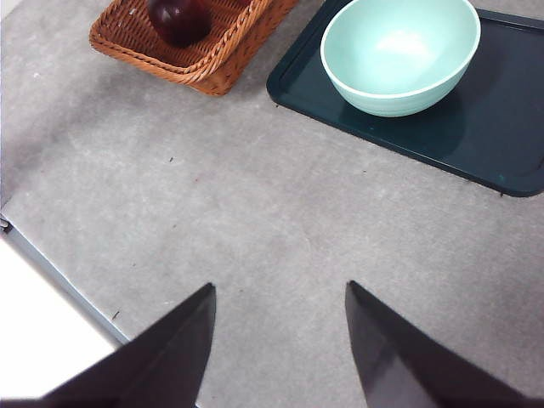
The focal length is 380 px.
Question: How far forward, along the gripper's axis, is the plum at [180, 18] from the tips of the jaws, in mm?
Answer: 354 millimetres from the fingertips.

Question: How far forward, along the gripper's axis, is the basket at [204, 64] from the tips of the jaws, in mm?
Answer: 266 millimetres from the fingertips.

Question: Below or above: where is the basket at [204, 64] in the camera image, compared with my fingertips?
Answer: The basket at [204, 64] appears above the fingertips in the camera image.

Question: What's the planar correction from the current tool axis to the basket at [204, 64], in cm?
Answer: In the end effector's frame, pointing the fingers straight at the basket at [204, 64] calls for a shift of 6.8 centimetres to the left and 6.3 centimetres up.

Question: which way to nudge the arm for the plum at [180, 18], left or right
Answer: That's left.

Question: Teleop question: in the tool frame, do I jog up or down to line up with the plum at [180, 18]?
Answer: In the gripper frame, the vertical direction toward the plum at [180, 18] is up.

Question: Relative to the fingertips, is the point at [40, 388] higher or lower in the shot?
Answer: The point at [40, 388] is lower in the shot.

